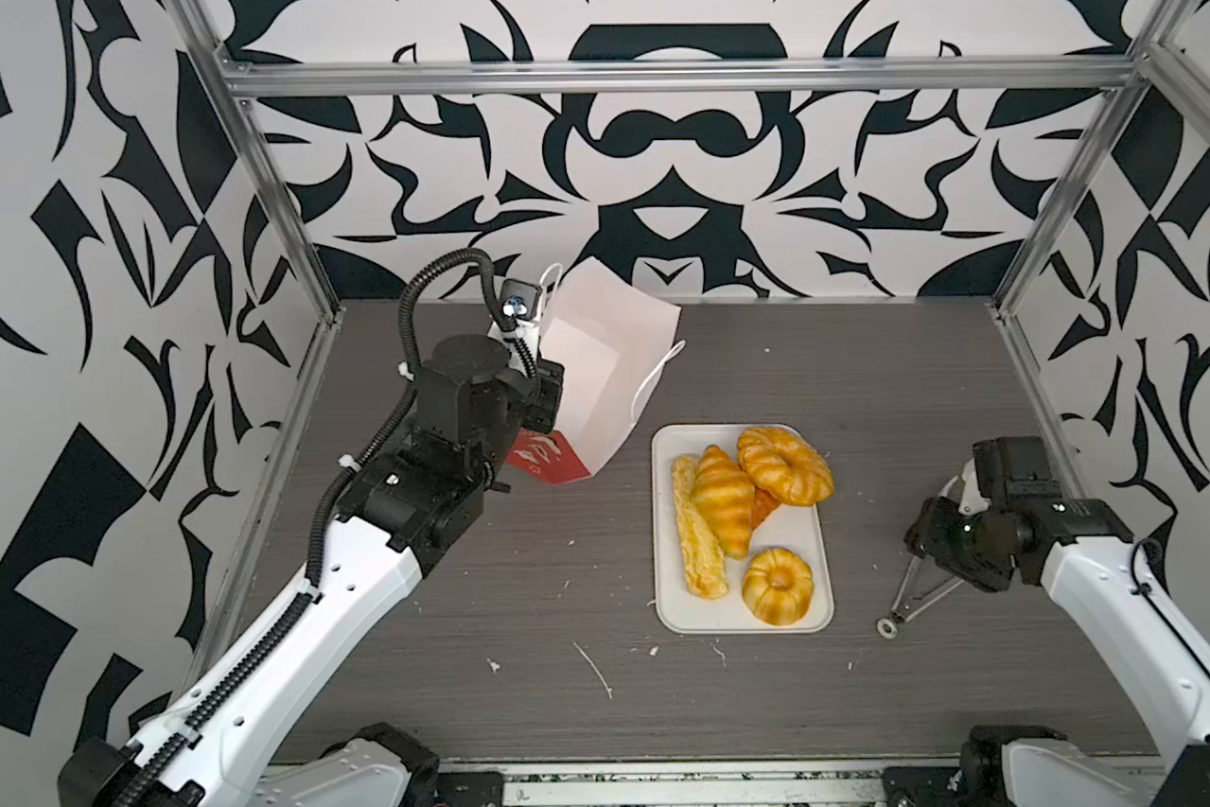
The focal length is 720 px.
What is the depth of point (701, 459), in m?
0.95
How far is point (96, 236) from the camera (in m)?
0.75
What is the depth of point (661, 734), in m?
0.80
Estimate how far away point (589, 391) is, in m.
1.00
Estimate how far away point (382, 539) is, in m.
0.49
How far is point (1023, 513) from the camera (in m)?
0.62
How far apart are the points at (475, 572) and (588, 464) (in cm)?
31.1
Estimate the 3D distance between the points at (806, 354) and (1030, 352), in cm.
38.7
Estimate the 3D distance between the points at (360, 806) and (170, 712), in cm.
24.9
